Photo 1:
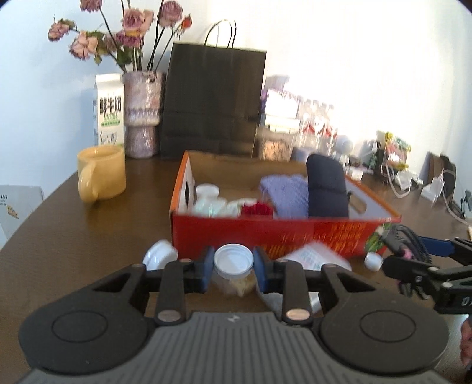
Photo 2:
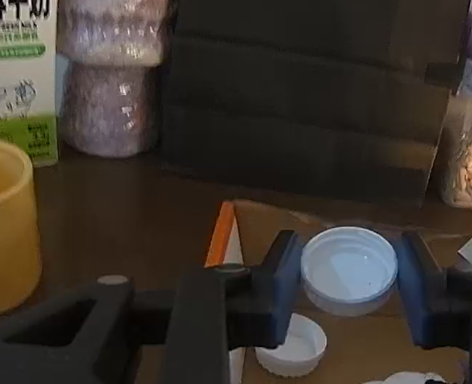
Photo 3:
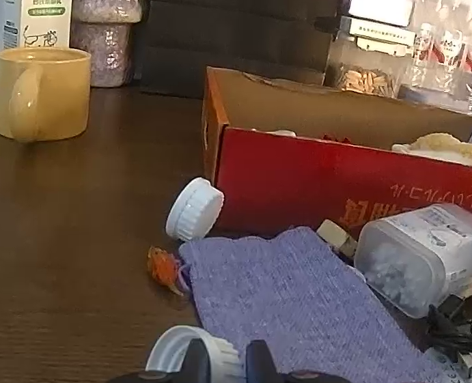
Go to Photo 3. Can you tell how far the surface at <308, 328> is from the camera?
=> around 9.5 inches
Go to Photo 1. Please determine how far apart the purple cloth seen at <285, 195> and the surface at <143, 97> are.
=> around 17.0 inches
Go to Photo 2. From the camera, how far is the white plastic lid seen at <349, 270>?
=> around 4.9 inches
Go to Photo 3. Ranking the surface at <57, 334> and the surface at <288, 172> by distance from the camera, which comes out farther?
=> the surface at <288, 172>
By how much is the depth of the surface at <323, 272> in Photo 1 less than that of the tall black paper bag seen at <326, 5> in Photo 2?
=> 13.9 inches
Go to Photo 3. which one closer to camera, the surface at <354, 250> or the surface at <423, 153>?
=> the surface at <354, 250>
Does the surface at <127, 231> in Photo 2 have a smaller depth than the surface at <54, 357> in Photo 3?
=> no
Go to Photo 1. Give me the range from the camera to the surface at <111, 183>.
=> around 13.7 inches
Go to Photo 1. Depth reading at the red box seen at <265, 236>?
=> around 9.2 inches
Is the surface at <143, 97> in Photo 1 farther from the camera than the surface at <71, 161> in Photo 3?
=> yes
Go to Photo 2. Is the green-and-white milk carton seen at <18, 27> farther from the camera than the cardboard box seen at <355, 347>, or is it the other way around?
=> the green-and-white milk carton
